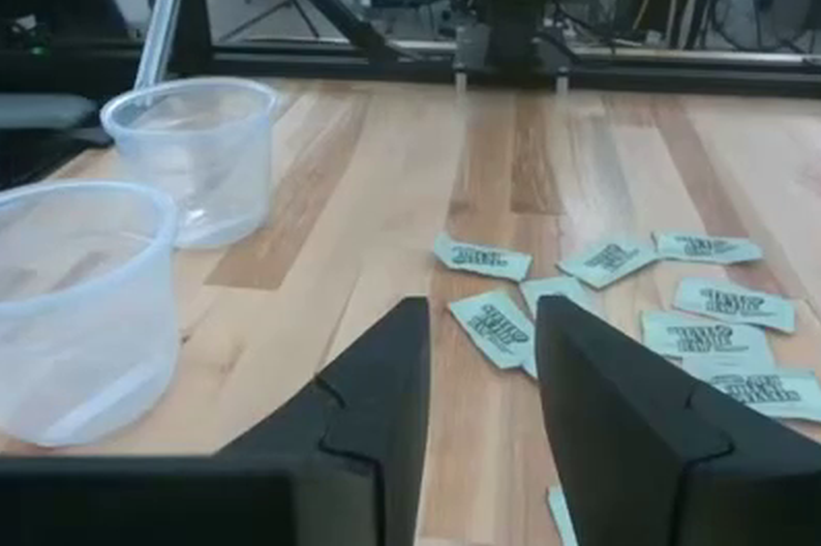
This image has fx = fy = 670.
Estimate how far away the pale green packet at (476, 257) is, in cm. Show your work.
Physical size ≈ 6.0 cm
Opposite edges: (433, 246), (525, 270)
Apparent size = √((525 - 433)² + (270 - 246)²) = 95 px
Depth = focal length · physical size / apparent size = 670 · 6.0 / 95 = 42.3 cm
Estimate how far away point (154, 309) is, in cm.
28.0
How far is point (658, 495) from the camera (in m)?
0.061
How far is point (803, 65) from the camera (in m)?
0.742
